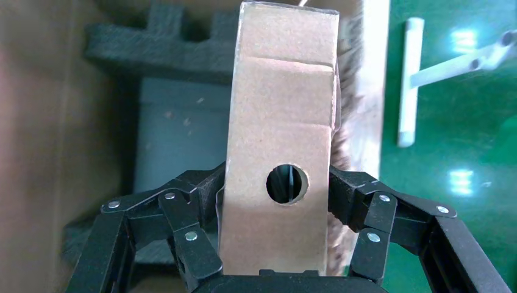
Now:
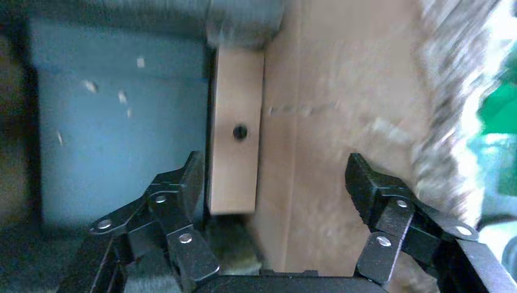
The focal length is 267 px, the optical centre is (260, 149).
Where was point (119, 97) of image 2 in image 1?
[185, 122]
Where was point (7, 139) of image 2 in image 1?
[122, 144]
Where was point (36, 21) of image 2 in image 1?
[146, 78]
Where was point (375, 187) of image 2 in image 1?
on the gripper
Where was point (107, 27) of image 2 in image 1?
[183, 80]
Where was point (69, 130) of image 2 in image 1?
[154, 142]
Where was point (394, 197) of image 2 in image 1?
on the gripper
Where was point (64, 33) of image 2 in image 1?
[159, 84]
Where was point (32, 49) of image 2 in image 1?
[141, 93]
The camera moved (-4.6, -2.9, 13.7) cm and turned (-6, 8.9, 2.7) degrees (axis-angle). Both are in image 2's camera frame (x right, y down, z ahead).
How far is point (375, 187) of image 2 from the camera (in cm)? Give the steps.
In image 1: it moves with the camera, so can't triangulate
Depth by eye ≈ 11.8 cm
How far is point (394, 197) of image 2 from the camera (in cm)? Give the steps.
In image 1: it moves with the camera, so can't triangulate
Depth by eye ≈ 11.1 cm
